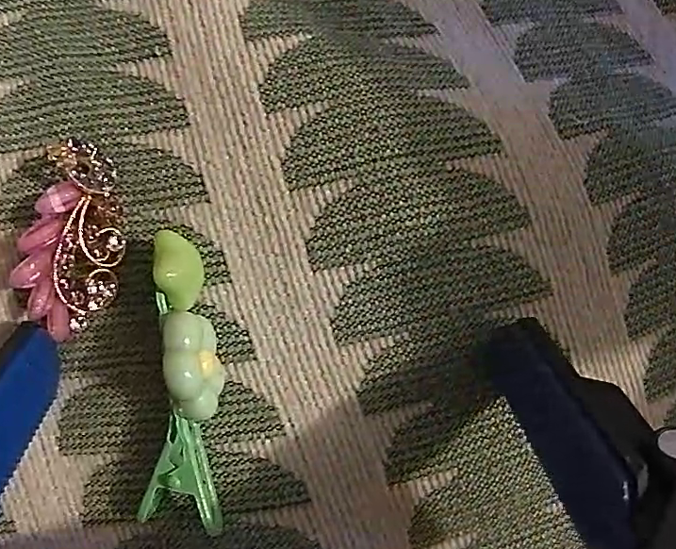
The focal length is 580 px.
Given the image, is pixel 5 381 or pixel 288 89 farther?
pixel 288 89

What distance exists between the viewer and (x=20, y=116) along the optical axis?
103mm

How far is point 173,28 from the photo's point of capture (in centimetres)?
11.2

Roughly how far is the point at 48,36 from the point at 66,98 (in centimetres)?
1.6

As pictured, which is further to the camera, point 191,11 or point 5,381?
point 191,11

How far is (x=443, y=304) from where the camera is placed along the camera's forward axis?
11.9 centimetres

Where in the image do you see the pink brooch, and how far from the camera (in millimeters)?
(70, 244), 103 millimeters

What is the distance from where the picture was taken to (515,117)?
12.5cm

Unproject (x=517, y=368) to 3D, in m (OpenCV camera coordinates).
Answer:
(0.034, 0.019, 0.107)

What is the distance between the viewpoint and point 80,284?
0.10 metres

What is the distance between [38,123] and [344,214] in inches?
2.59

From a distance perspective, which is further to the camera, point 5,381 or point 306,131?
point 306,131

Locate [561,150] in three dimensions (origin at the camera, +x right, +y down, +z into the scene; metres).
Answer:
(0.052, -0.027, 0.125)

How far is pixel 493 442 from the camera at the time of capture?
11.9 cm

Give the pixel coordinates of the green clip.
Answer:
(185, 361)

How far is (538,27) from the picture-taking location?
13.2 cm

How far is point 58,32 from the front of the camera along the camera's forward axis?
0.11 meters
